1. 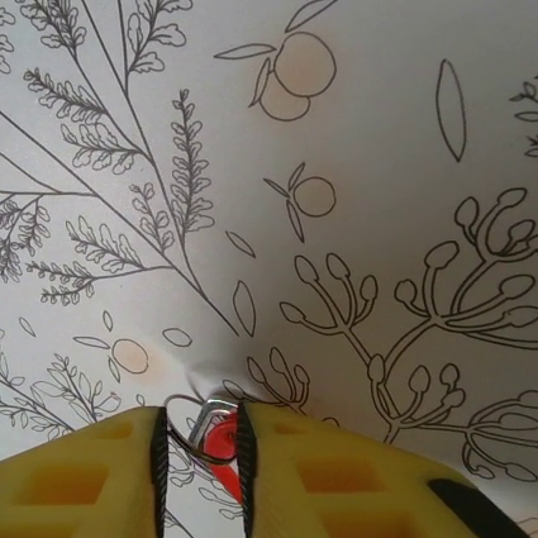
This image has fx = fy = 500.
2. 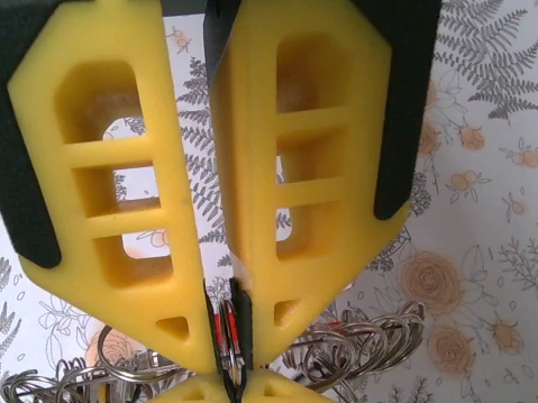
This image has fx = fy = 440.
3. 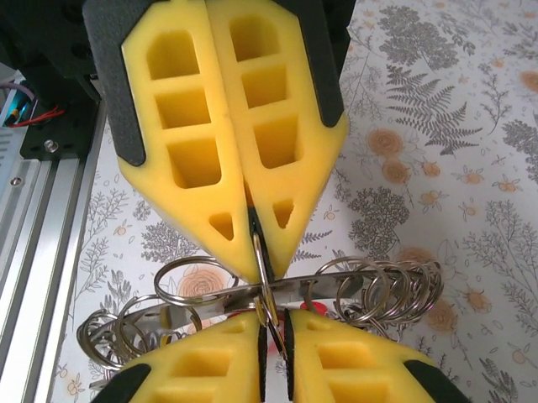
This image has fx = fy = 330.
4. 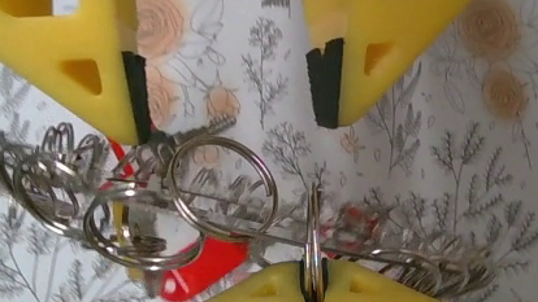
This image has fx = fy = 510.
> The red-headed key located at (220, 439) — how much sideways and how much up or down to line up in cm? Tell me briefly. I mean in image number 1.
Approximately 0.4 cm to the right and 1.2 cm down.
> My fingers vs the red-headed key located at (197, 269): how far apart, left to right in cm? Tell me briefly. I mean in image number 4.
It's 5.1 cm to the left.
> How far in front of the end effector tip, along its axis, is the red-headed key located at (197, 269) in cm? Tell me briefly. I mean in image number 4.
About 11.3 cm.
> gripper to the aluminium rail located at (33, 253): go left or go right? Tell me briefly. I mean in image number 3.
Left, no doubt.
